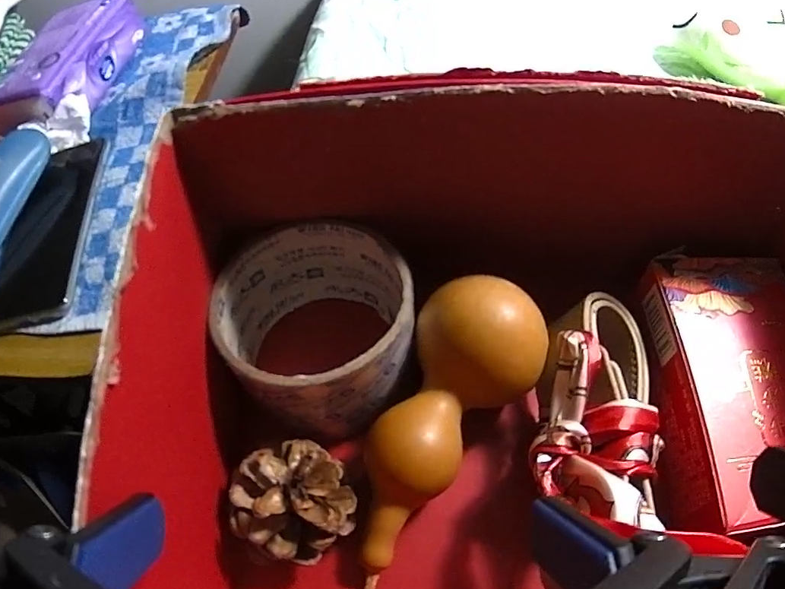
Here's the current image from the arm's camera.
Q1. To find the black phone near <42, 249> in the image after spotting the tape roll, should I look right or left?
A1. Left

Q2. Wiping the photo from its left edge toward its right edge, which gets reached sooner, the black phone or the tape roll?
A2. The black phone

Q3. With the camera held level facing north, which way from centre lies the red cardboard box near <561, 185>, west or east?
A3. East

